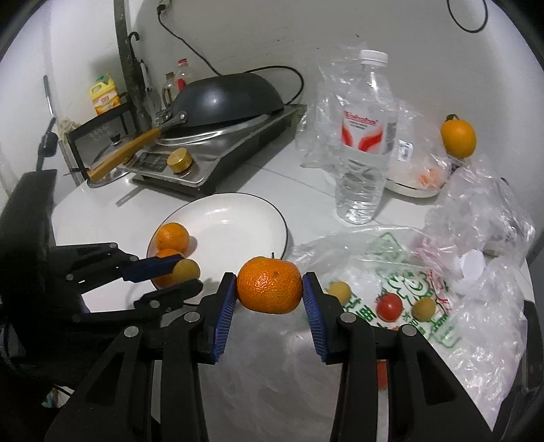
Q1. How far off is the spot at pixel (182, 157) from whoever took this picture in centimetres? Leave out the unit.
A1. 28.1

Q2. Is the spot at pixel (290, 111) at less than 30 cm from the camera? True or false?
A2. false

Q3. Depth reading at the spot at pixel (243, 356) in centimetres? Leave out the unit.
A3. 16.4

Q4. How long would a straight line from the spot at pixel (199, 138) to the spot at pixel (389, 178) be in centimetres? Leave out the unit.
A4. 34.2

